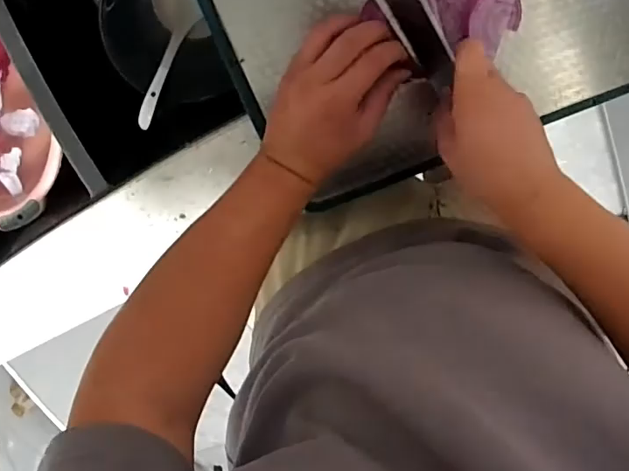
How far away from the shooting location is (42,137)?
0.639m

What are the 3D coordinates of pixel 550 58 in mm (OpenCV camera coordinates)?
(632, -485, 1307)

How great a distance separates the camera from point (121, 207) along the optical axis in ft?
1.809

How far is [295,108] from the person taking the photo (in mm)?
402

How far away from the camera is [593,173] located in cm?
131.9

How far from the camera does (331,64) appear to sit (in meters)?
0.384

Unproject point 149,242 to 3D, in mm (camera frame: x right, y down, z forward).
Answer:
(-180, 10, 564)

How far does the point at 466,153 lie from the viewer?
0.374 meters

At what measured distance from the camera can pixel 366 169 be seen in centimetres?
50.5

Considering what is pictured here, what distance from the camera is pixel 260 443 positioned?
1.117 ft

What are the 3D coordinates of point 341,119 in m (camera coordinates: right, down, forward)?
(0.020, -0.088, 0.401)

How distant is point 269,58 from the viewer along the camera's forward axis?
17.85 inches
